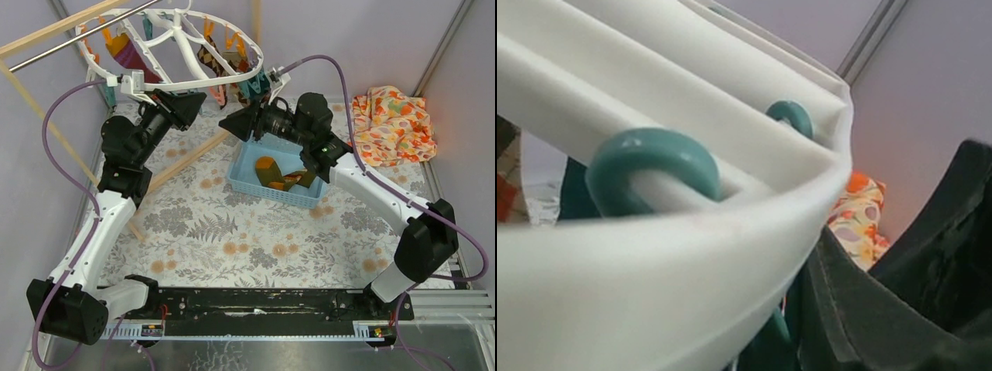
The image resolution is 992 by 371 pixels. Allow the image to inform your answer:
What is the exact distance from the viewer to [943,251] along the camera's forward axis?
0.756 feet

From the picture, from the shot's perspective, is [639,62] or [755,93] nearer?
[639,62]

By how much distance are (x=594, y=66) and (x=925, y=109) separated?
2.780 feet

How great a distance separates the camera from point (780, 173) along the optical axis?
0.121 metres

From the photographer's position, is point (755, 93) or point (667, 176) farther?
point (755, 93)

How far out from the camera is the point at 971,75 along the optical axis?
851 mm

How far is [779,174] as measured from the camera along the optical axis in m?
0.121

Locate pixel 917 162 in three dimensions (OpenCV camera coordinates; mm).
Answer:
(271, -37, 927)

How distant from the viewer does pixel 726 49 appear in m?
0.147

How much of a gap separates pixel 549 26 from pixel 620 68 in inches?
0.71

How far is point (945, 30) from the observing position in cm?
87.0

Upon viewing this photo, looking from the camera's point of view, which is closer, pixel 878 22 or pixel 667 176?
pixel 667 176

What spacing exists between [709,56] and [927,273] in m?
0.130

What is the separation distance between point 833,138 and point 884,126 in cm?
85.6

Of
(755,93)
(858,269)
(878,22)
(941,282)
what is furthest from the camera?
(878,22)

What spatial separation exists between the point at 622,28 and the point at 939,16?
827 millimetres

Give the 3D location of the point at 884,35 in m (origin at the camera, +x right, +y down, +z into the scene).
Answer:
(0.223, -0.239, 0.935)

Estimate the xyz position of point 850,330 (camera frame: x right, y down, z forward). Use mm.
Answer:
(14, 19, 78)

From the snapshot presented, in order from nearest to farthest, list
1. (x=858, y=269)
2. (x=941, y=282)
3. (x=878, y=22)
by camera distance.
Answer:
(x=858, y=269), (x=941, y=282), (x=878, y=22)

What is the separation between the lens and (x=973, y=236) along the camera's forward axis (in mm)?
240

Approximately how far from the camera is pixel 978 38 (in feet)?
2.743

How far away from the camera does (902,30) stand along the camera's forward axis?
0.917 m

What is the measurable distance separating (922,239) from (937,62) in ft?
2.372
